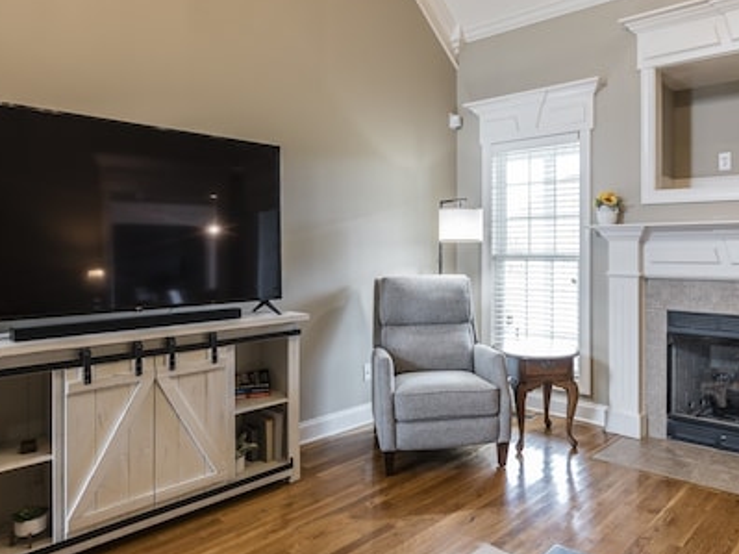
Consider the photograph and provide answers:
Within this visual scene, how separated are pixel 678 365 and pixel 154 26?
146 inches

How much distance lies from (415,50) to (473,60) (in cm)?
54

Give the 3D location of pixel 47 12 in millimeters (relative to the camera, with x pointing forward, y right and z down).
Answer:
(2713, -1424, -1195)

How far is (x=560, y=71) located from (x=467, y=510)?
9.94 feet

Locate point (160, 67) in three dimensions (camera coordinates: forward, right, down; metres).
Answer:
(3.06, -1.06, -1.09)

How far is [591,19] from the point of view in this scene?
373cm

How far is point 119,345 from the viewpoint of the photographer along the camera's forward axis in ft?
8.37

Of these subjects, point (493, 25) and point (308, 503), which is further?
point (493, 25)

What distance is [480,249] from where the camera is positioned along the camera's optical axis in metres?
4.52

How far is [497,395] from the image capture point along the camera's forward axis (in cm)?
313

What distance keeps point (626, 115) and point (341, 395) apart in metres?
2.71

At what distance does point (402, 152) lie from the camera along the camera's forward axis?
4246 mm

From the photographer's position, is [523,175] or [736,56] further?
[523,175]

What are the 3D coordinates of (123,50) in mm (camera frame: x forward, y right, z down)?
(2934, -1192, -1119)

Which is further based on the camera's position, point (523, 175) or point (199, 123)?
point (523, 175)

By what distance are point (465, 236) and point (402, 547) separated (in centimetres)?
213

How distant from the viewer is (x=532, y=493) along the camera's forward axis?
9.36 feet

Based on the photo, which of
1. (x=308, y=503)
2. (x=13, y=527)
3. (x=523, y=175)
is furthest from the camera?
(x=523, y=175)

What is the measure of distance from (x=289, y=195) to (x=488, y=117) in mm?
1794

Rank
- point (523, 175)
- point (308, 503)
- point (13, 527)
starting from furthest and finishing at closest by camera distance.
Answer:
point (523, 175)
point (308, 503)
point (13, 527)

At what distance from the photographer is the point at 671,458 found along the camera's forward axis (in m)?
3.21

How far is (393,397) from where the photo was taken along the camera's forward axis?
314 centimetres

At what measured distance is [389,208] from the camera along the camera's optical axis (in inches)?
165
